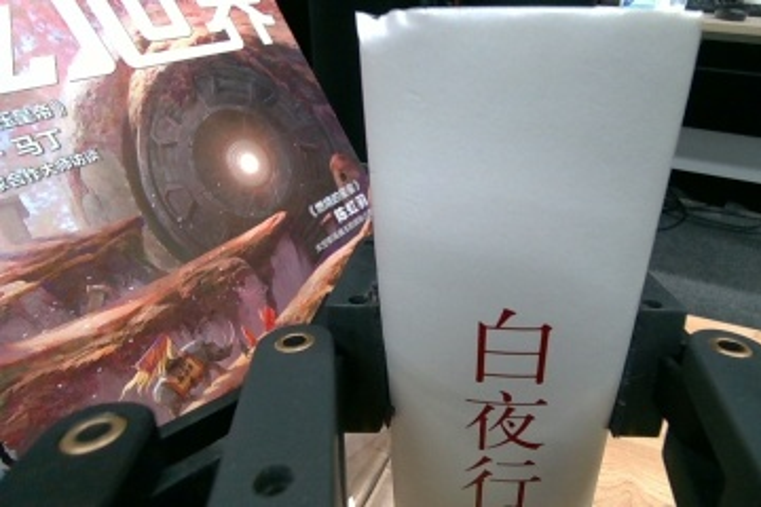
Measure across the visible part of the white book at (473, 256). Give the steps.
True size ≈ 3.9 cm
Edge pixels: (377, 256), (650, 256)
Size in pixels = 650 - 377 = 273 px
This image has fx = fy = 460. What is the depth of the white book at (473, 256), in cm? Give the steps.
Distance = focal length · true size / size in pixels = 460 · 3.9 / 273 = 6.6 cm
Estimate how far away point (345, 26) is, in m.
1.229
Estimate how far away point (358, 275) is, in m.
0.089
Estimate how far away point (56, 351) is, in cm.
15.0
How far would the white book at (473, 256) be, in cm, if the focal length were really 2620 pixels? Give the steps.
Distance = focal length · true size / size in pixels = 2620 · 3.9 / 273 = 37.4 cm
